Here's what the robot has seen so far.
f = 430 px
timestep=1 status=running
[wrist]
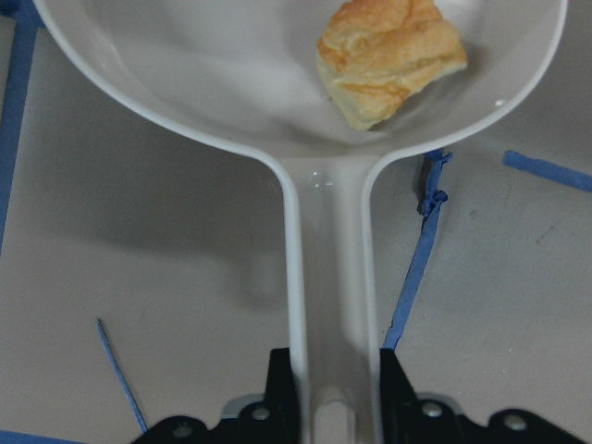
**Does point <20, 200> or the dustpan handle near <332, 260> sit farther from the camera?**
point <20, 200>

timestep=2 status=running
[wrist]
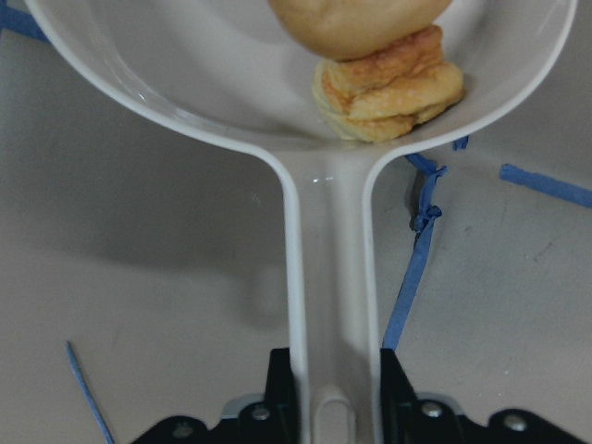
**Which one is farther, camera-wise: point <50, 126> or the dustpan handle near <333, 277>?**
point <50, 126>

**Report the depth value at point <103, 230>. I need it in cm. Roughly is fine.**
22 cm

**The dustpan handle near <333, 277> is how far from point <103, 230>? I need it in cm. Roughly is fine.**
13 cm

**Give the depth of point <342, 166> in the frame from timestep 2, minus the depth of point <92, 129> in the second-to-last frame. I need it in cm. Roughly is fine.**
-7 cm

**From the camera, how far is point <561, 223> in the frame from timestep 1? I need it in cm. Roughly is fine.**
27 cm

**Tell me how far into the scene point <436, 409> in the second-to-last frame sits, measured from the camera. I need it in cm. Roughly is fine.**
11 cm

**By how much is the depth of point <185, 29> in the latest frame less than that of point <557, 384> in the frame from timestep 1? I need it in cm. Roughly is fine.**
9 cm

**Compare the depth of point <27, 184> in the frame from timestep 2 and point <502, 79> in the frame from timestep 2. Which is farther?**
point <27, 184> in the frame from timestep 2

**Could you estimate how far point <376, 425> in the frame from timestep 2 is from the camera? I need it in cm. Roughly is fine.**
13 cm

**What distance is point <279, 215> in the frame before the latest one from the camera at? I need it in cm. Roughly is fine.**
24 cm

